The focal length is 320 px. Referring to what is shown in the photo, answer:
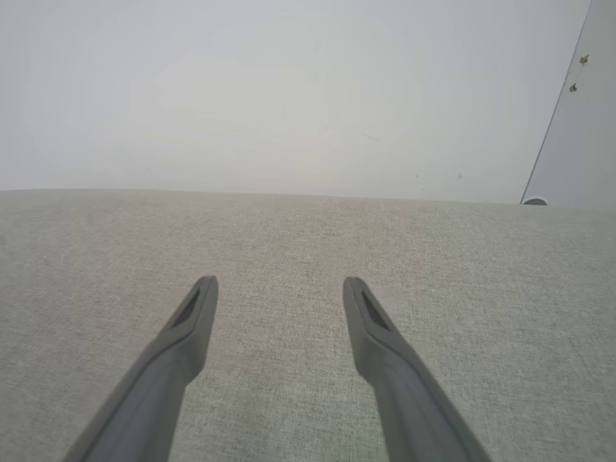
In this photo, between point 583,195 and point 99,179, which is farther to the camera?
point 99,179

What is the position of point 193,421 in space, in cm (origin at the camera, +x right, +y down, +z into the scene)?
(-5.5, 9.2, 14.1)

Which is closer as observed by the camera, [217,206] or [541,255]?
[541,255]

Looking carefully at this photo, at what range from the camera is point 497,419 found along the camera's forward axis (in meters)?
0.144

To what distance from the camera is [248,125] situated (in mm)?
541

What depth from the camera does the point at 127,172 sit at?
2.045ft

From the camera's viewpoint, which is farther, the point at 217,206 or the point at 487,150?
the point at 487,150

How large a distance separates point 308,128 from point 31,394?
0.482m

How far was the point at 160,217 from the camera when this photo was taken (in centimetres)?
32.3

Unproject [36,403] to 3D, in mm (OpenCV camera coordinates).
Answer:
(-144, 92, 146)

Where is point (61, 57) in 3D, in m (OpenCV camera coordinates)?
(-0.426, -0.303, 0.521)

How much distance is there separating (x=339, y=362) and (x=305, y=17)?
0.461 metres

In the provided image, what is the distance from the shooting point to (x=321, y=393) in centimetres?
15.3

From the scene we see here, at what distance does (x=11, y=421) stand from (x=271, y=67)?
0.502 m

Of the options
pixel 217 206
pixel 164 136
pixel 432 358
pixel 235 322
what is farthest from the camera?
pixel 164 136

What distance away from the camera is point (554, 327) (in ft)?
0.622

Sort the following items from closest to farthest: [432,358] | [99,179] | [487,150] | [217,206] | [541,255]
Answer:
[432,358]
[541,255]
[217,206]
[487,150]
[99,179]

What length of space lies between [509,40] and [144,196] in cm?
50.9

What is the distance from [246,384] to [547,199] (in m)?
0.637

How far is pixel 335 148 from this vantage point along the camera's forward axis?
1.772ft

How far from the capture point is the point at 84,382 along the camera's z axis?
15.7 centimetres

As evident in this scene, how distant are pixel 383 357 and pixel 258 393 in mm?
101

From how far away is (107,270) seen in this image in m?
0.239
